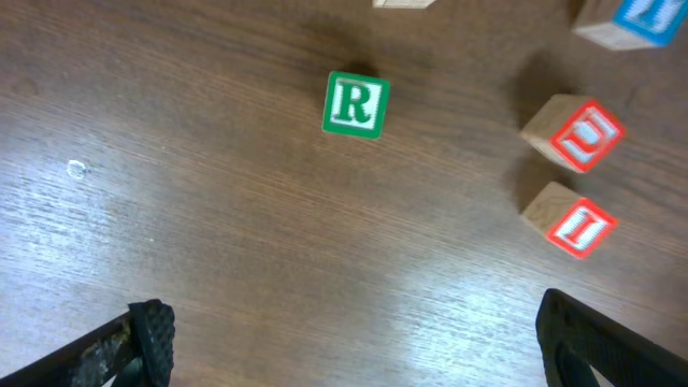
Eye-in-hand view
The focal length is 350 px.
- In the end effector's frame, what displacement reaches the wooden cube near <627, 25>, in centimeters? A rough figure will do.
- Estimate: 13 centimetres to the right, 7 centimetres up and 11 centimetres forward.
- In the end effector's frame, what displacement reaches the block near <574, 130>, in centimeters? A rough figure will do.
- Estimate: 12 centimetres to the right, 2 centimetres up and 11 centimetres forward.
